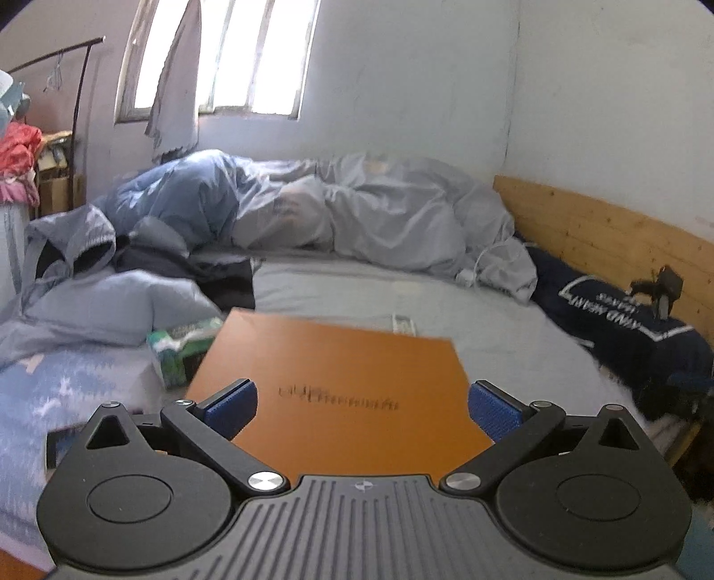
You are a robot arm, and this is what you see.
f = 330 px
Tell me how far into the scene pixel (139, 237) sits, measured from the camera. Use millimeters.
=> I'd say 698 mm.
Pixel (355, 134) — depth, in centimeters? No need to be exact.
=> It's 135 cm away.
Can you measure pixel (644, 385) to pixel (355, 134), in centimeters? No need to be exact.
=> Looks like 140 cm.
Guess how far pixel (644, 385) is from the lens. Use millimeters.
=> Looks like 498 mm.
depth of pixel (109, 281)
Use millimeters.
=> Pixel (109, 281) sits about 464 mm away.
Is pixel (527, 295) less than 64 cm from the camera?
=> no
